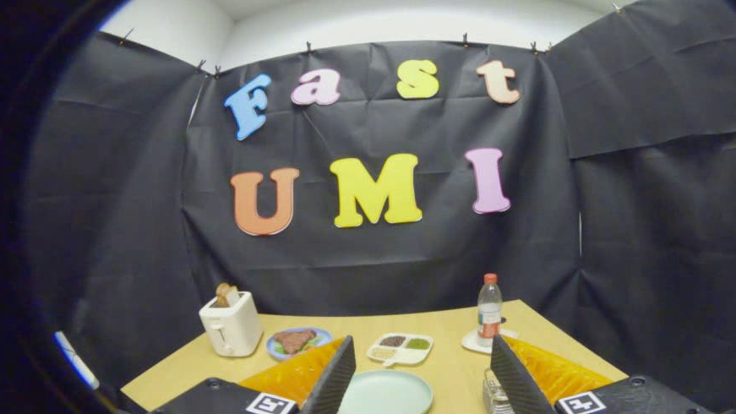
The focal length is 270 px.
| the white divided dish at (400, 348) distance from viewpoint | 64 centimeters |
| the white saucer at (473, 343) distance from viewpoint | 60 centimeters |
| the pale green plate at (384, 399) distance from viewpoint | 42 centimeters |
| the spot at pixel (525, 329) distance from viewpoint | 61 centimeters |
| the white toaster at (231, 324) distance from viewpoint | 60 centimeters |
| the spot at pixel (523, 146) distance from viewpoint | 102 centimeters |
